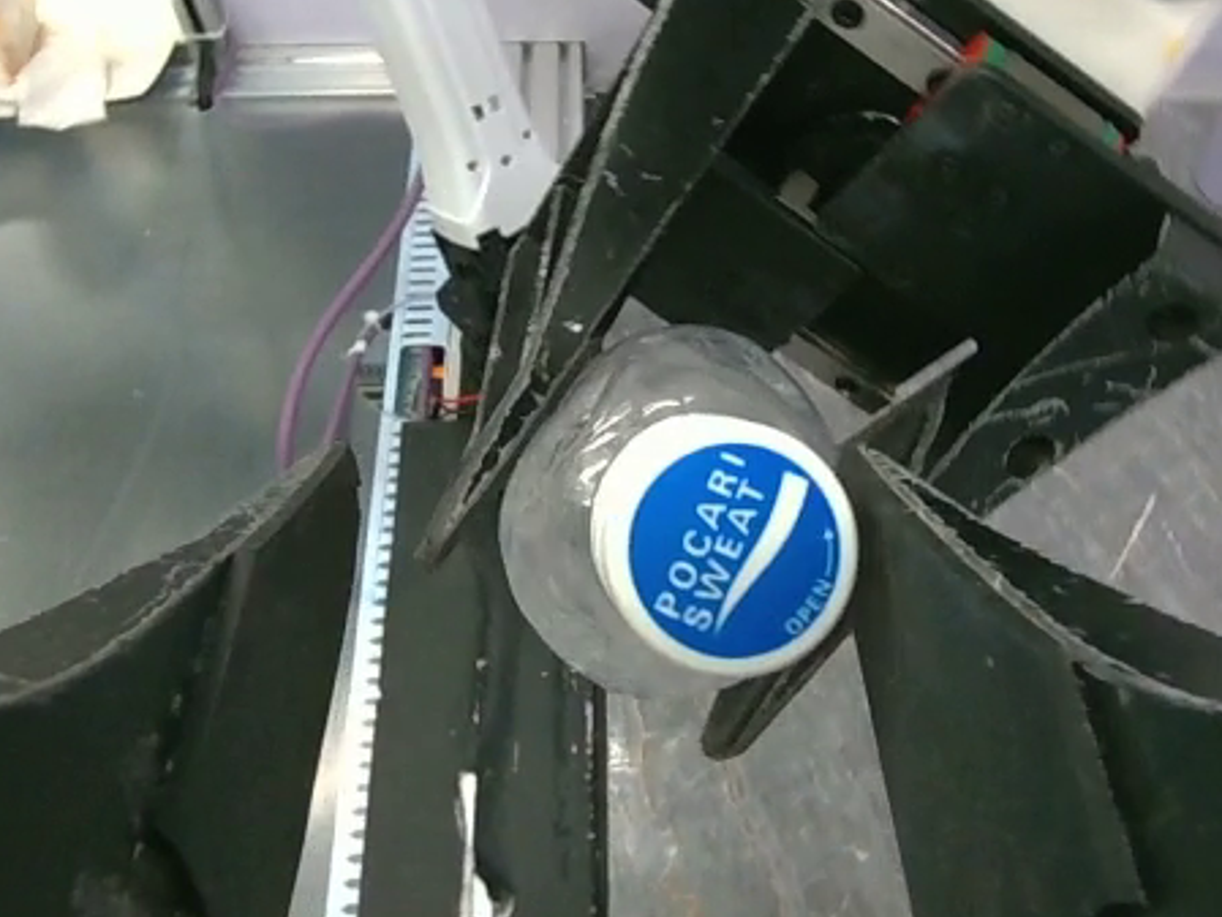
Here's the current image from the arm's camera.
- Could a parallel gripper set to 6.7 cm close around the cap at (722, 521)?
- Yes
